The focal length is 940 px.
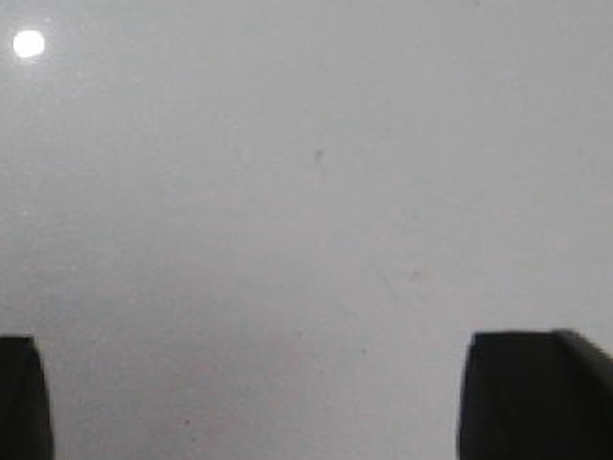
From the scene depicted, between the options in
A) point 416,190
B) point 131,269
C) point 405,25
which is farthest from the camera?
point 405,25

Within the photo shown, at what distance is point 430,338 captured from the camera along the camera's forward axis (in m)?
0.370

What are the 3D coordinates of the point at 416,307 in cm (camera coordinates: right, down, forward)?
(4.2, 3.0, 37.4)

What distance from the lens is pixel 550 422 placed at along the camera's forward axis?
10.0 cm

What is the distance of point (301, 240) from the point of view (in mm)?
378

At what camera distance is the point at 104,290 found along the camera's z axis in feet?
1.189

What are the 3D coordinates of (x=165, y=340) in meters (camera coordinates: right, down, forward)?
(-0.053, 0.042, 0.359)

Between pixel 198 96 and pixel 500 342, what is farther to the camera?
pixel 198 96

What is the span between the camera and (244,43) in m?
0.406

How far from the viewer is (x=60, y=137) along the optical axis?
382 mm

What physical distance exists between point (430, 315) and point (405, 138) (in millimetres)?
75

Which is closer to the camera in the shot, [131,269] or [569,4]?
[131,269]

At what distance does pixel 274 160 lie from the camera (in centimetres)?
38.8

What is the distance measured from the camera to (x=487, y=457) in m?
0.107

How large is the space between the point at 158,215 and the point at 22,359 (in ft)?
0.889

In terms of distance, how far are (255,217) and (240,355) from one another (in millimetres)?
56

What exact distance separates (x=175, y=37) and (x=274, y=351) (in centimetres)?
14.3

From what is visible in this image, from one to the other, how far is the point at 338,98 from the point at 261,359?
11.6 cm

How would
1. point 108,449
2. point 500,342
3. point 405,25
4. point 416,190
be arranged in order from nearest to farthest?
1. point 500,342
2. point 108,449
3. point 416,190
4. point 405,25

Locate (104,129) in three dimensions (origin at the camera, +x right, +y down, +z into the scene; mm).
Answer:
(-84, -42, 385)

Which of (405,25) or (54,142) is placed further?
(405,25)

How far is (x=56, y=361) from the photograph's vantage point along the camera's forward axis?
352mm

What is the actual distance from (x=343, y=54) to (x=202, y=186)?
88 millimetres
